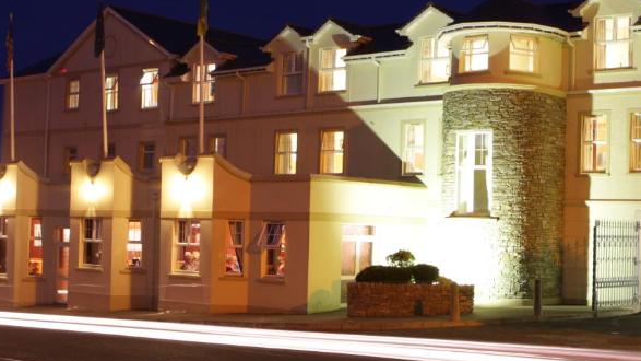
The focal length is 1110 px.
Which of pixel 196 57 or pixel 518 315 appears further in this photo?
pixel 196 57

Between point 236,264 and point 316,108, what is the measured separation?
26.3ft

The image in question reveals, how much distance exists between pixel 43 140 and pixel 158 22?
718cm

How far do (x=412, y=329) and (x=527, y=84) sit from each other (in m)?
9.23

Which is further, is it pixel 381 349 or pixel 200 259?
pixel 200 259

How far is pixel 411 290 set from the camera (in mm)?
28929

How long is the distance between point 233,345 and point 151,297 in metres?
13.0

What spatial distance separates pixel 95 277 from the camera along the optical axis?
117 ft

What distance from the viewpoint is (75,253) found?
3656 centimetres

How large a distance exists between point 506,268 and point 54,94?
78.5ft

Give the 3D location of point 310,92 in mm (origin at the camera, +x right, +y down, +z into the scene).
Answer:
(-342, -3074, 38735)

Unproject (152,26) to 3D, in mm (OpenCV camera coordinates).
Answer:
(-6941, -6350, 46125)

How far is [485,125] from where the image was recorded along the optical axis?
32.3 metres

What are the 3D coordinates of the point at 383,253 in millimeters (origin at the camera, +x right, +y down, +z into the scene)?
(1906, 2181, 33336)

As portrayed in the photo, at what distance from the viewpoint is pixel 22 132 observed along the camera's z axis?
49.6 m

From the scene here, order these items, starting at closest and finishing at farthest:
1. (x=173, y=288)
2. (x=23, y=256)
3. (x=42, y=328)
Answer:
(x=42, y=328) → (x=173, y=288) → (x=23, y=256)

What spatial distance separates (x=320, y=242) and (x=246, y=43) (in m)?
18.5

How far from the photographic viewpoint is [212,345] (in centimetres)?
2281

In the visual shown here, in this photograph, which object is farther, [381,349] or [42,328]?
[42,328]

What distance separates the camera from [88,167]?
36.4 metres

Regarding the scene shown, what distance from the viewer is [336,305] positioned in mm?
31508

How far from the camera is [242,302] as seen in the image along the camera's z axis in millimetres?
32011

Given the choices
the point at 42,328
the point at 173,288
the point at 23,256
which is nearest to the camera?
the point at 42,328
